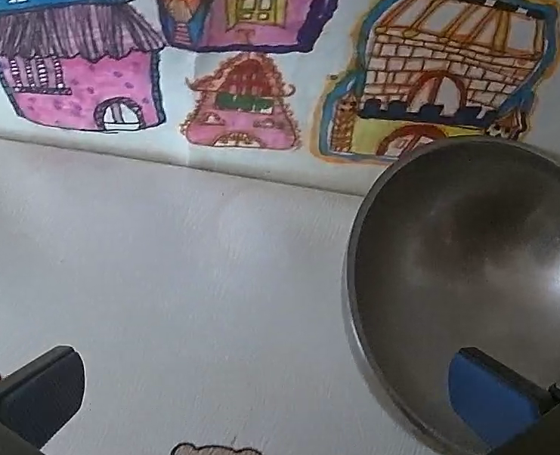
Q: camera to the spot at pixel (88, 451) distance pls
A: Roughly 189 millimeters
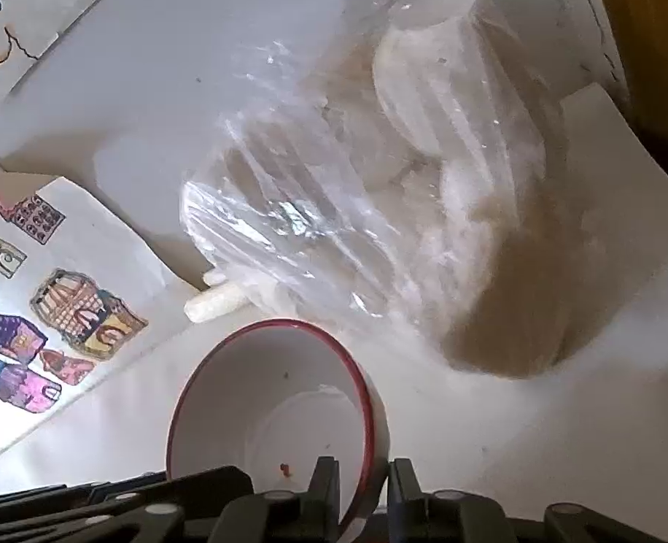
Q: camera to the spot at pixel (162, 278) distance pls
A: Roughly 420 millimeters
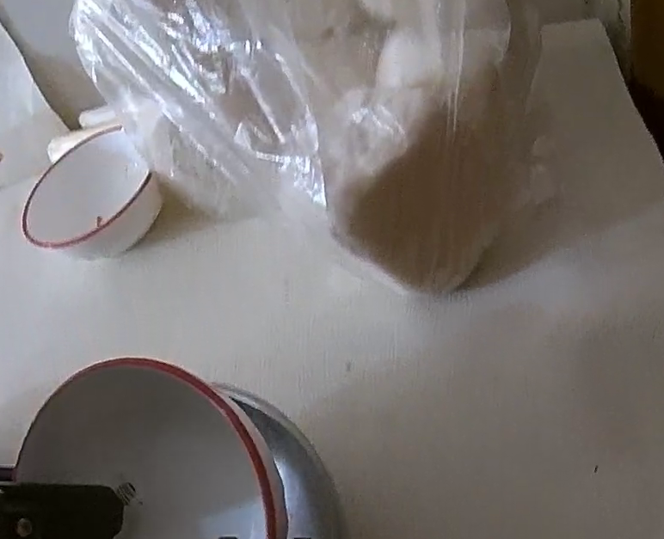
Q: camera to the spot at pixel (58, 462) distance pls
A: Roughly 169 millimeters
